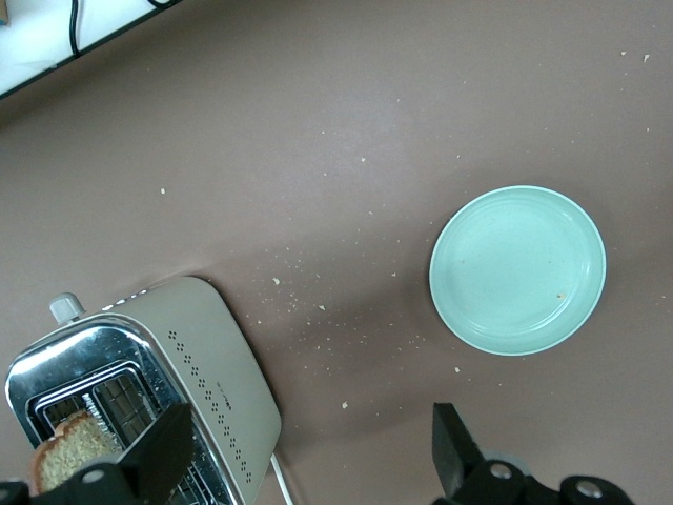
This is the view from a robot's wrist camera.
Is the point at (x=126, y=261) nearer to the camera than the toaster at (x=146, y=389), or the other way round? Answer: toaster at (x=146, y=389)
Check whether the distance from the camera to the point at (x=340, y=483) is below 40 cm. Yes or no? Answer: no
So how far is the toaster at (x=146, y=389) from the point at (x=340, y=483)? [centimetres] Leave out the unit. Answer: 32.6
Is it the point at (x=414, y=294) or the point at (x=167, y=349) that's farther from the camera? Answer: point at (x=414, y=294)
